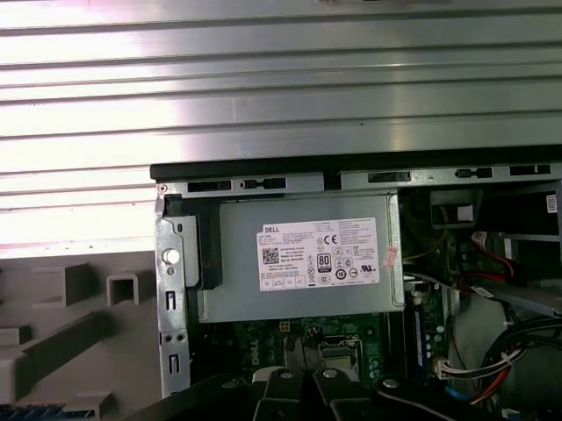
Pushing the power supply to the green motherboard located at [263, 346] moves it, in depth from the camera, farther
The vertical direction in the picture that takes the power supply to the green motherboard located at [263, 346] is down.
